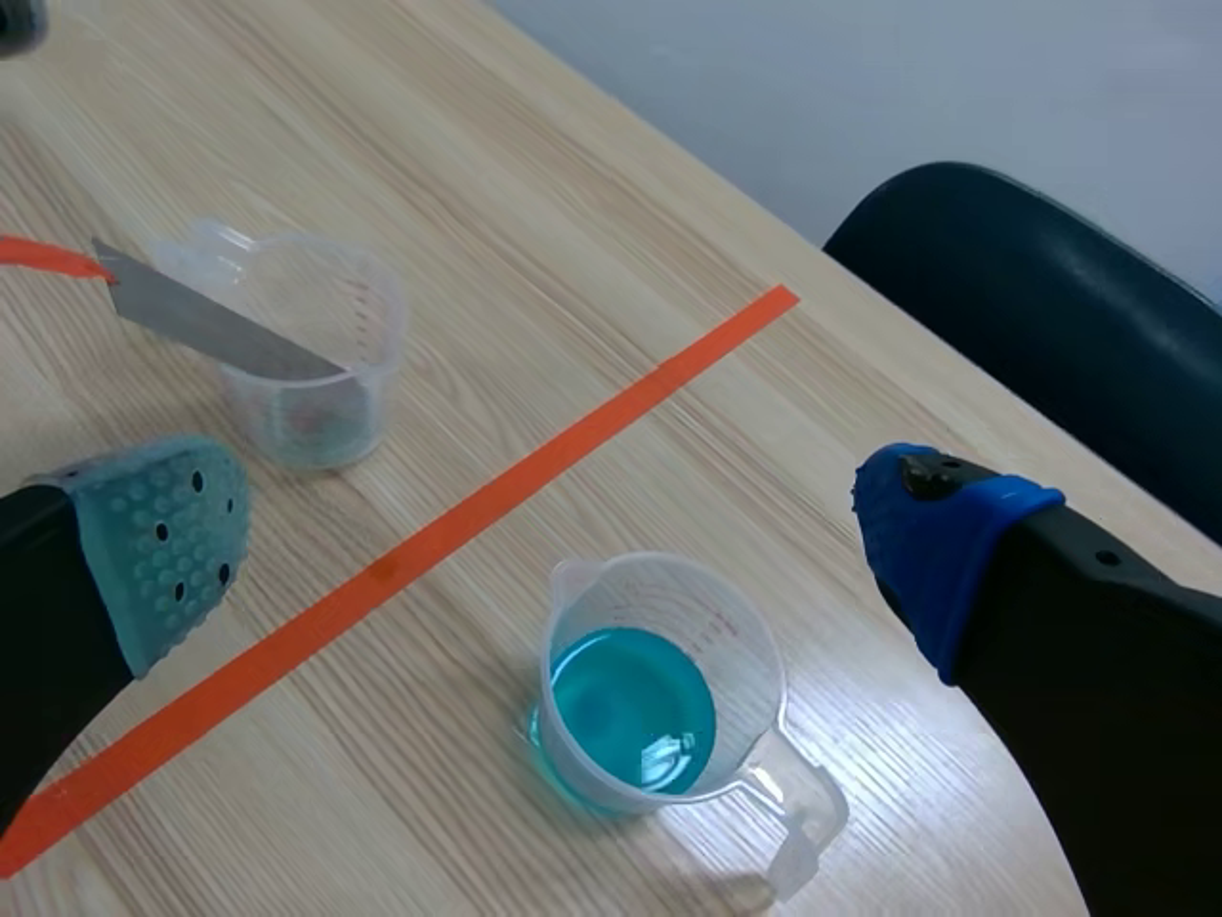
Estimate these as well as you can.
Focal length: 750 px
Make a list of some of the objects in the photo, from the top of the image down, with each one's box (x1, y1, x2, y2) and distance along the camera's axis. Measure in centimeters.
1. dark chair: [825, 162, 1222, 544], 53.8 cm
2. clear plastic measuring cup: [153, 220, 407, 470], 38.1 cm
3. orange tape strip: [0, 287, 798, 879], 28.7 cm
4. clear plastic measuring cup: [531, 552, 848, 900], 31.5 cm
5. blue liquid: [552, 629, 716, 795], 32.2 cm

